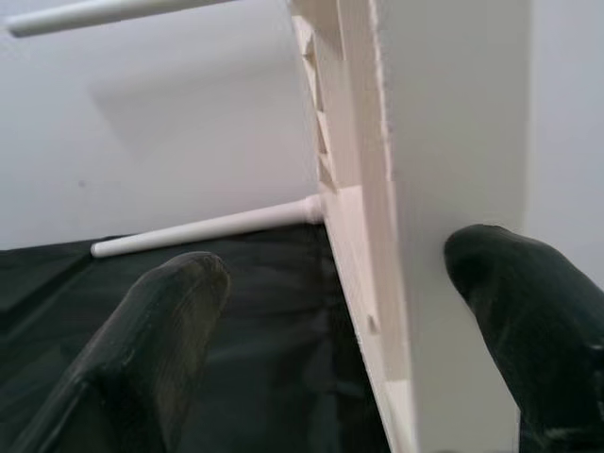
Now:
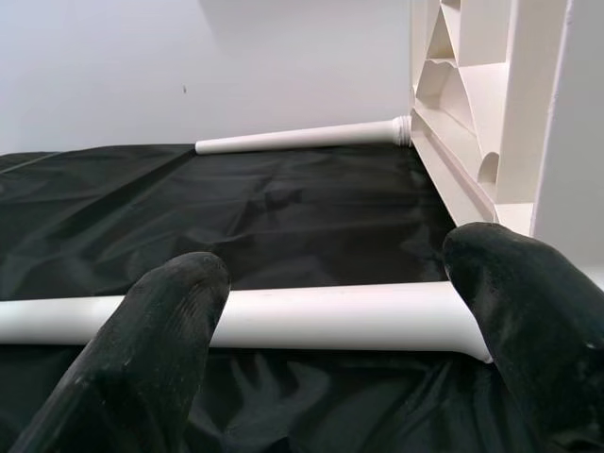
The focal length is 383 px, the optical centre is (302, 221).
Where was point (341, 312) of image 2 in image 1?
out of view
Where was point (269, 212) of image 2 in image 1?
hidden
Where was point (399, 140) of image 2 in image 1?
[312, 219]
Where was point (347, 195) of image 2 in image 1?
[252, 302]
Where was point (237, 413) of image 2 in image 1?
out of view
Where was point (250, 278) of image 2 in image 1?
out of view
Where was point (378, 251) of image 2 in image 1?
[275, 388]
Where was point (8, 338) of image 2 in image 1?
out of view
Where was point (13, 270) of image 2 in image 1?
out of view
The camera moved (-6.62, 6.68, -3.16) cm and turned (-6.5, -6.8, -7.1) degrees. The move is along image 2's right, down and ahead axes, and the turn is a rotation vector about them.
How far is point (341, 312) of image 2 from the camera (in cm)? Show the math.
Match in image 1: out of view, so can't triangulate
Depth ≈ 18.8 cm
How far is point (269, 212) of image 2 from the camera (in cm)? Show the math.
Match in image 1: hidden, so can't triangulate
Depth ≈ 43.3 cm
